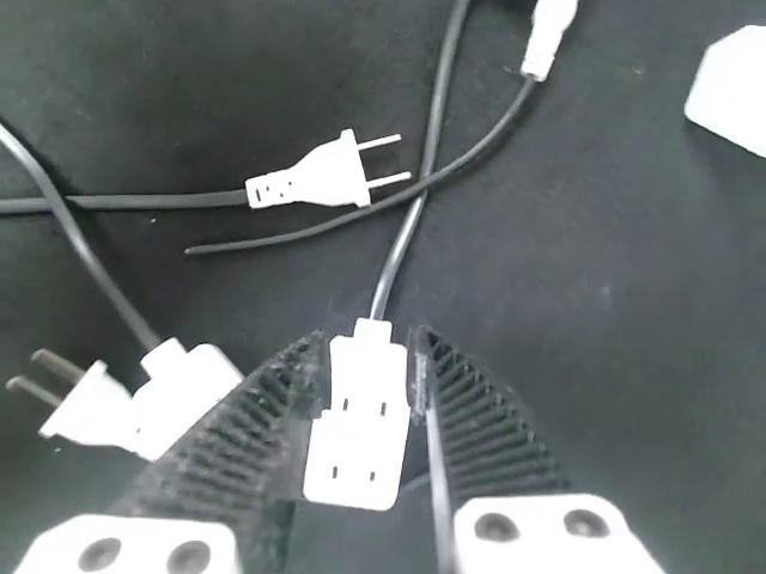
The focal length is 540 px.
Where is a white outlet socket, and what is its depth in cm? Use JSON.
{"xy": [356, 423], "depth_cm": 16.9}
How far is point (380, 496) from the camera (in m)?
0.17
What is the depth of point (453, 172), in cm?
18.8
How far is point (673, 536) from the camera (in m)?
0.20
